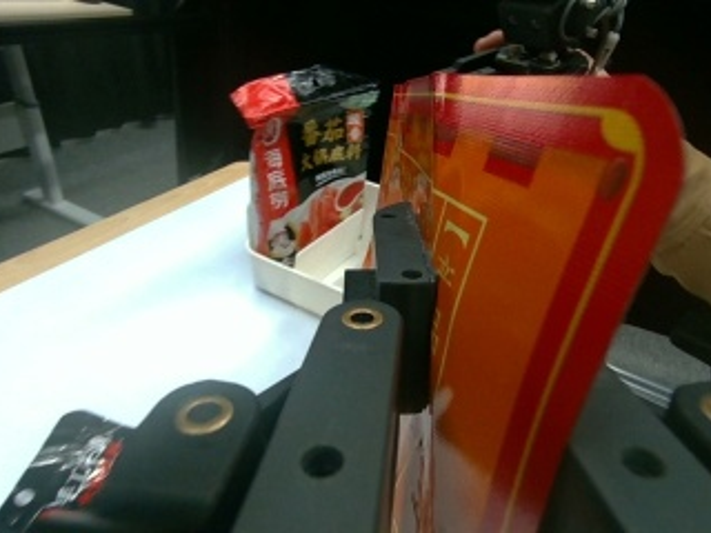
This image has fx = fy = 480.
Input: bag visible?
Output: Yes
Input: Let me know the depth of pixel (156, 278).
Output: Approximately 51.1 centimetres
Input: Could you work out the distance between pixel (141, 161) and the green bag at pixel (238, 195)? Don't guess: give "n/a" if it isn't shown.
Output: n/a
